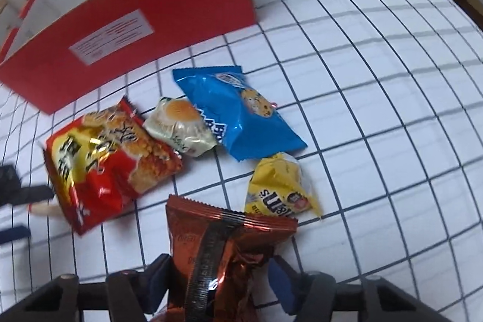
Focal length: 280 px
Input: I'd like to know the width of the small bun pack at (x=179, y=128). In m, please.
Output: 0.034 m.
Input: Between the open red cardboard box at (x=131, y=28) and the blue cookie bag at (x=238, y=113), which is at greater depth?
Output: The open red cardboard box.
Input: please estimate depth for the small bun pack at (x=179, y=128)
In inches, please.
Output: 7.8 in.
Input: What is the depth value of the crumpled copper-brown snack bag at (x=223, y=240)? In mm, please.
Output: 131 mm.
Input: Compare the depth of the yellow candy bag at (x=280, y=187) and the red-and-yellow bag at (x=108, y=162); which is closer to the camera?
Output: The yellow candy bag.
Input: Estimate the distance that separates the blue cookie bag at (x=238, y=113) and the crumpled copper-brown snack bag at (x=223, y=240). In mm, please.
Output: 85 mm.
